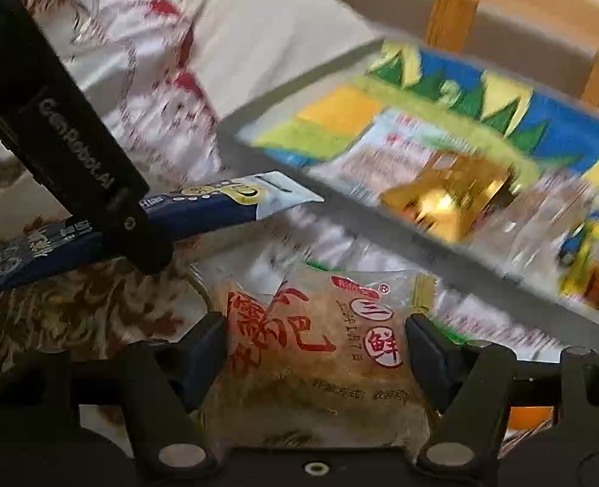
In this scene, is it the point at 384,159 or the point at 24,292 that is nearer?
the point at 24,292

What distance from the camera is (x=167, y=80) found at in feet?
1.27

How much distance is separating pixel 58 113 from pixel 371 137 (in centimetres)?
29.1

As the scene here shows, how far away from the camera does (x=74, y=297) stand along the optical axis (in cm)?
22.1

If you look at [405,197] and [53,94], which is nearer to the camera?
[53,94]

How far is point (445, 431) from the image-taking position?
0.06 metres

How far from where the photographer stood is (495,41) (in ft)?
1.43

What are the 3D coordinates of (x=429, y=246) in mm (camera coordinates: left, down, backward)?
(-74, 2, -254)

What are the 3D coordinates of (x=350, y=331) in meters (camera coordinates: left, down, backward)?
(-0.015, 0.026, -0.134)

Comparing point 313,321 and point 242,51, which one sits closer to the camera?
point 313,321

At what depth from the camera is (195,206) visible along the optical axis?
0.20 metres

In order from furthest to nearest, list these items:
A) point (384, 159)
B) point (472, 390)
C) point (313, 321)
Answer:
point (384, 159) > point (313, 321) > point (472, 390)

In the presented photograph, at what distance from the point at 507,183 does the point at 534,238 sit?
0.10 metres

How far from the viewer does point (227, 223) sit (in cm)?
20.8

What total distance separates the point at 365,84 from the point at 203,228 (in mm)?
301

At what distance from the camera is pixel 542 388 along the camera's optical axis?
0.08 m

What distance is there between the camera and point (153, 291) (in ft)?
0.78

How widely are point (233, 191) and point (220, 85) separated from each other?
9.09 inches

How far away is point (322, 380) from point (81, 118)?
0.316 feet

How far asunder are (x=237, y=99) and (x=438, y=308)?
0.868 feet

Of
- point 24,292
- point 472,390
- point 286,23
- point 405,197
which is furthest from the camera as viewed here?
point 286,23

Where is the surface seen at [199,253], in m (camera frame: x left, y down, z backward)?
(0.057, 0.006, -0.258)

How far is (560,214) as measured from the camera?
234 millimetres
